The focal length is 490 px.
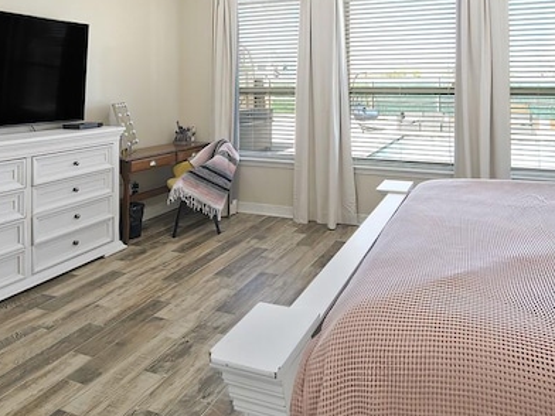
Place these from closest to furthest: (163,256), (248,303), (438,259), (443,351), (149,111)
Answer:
(443,351), (438,259), (248,303), (163,256), (149,111)

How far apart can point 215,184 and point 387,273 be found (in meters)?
3.18

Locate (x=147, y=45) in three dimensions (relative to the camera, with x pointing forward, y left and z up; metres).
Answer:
(4.75, 1.23, 1.56)

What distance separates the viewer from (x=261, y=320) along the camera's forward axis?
4.09ft

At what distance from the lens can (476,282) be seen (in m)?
1.18

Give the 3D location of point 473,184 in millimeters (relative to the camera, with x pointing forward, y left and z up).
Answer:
(2423, -1013, 120)

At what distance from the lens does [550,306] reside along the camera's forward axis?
105 centimetres

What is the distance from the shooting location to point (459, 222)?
174 cm

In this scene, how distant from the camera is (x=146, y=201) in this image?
16.2ft

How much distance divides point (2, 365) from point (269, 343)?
1.80 m

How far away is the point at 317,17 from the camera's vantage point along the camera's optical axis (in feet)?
14.2

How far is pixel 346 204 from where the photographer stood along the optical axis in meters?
4.52

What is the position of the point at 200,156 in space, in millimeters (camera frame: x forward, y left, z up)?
(4424, 682, 467)

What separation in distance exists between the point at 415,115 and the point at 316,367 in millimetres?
3620

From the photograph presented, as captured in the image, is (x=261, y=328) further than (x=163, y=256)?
No

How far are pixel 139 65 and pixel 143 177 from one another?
3.47ft

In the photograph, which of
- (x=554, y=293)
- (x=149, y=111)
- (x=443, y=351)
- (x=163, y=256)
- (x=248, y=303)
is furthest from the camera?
(x=149, y=111)

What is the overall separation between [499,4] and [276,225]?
106 inches

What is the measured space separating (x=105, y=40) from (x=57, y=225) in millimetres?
1773

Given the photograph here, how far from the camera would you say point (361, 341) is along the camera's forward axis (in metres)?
1.01

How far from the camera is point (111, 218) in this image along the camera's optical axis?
389cm

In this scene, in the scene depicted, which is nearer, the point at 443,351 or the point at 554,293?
the point at 443,351
